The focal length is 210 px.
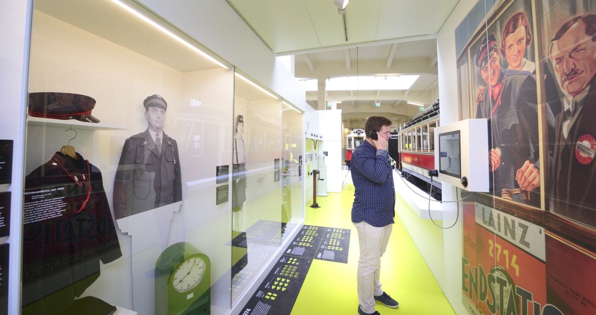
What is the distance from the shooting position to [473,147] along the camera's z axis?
1.58 m

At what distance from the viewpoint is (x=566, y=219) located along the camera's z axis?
0.99m

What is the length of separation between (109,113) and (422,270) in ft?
12.7

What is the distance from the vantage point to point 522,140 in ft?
4.06

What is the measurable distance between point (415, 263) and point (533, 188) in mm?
2460

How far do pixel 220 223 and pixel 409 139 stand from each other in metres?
6.64

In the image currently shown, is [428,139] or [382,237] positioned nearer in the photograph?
[382,237]

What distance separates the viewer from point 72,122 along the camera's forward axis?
110 cm

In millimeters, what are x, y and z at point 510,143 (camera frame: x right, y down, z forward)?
(1377, -89, 1343)

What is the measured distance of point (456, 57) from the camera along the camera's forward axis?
2088 mm

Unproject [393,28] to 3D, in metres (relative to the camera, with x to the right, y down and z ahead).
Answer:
(1.19, -1.60, 2.58)

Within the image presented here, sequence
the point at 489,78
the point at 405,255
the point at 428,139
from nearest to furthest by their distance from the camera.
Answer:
1. the point at 489,78
2. the point at 405,255
3. the point at 428,139

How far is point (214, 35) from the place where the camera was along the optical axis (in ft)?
6.11

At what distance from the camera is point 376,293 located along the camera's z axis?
2.35m

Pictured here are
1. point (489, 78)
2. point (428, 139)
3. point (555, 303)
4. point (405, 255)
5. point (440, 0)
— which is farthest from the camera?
point (428, 139)

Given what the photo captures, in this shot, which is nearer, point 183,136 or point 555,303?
point 555,303

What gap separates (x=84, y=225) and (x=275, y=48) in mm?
2853

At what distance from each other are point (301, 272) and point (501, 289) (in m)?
2.10

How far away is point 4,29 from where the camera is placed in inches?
29.9

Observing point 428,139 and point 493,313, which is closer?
point 493,313

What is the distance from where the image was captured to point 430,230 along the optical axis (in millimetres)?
2910

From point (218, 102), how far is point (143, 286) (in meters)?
1.63

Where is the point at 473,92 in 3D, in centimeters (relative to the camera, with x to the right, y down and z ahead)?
(151, -56, 179)
